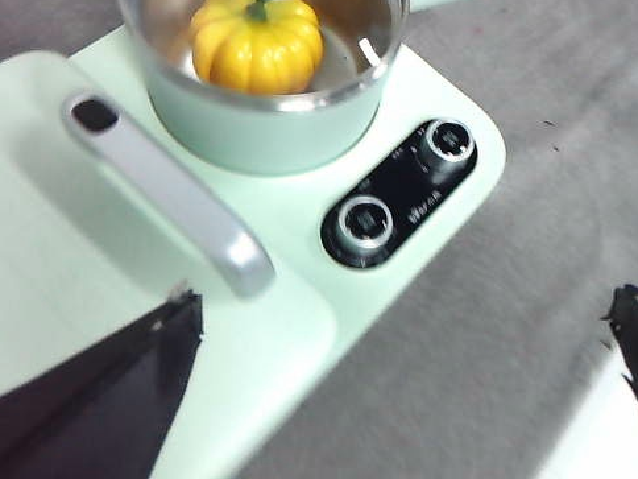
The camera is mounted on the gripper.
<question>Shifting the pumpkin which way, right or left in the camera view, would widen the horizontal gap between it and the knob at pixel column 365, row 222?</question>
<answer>left</answer>
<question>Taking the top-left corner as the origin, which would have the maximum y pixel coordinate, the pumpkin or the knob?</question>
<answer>the knob</answer>
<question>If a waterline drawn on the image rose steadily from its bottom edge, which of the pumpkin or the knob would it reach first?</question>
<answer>the knob</answer>
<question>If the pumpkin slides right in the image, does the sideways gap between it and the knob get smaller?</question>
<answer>yes</answer>
